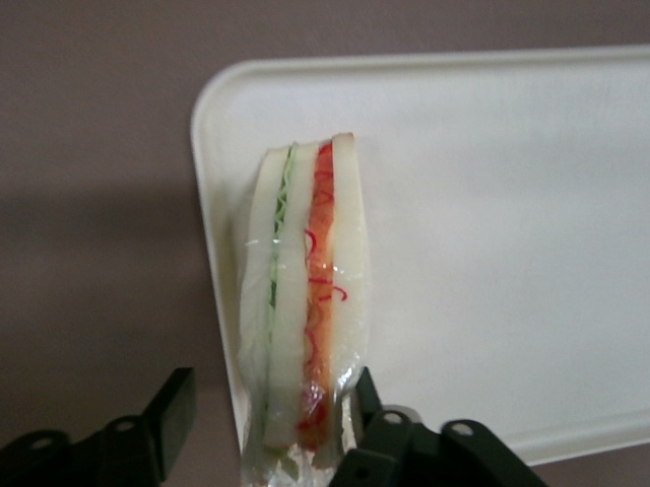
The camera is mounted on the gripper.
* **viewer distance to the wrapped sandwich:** 13.4 centimetres
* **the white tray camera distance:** 23.1 centimetres
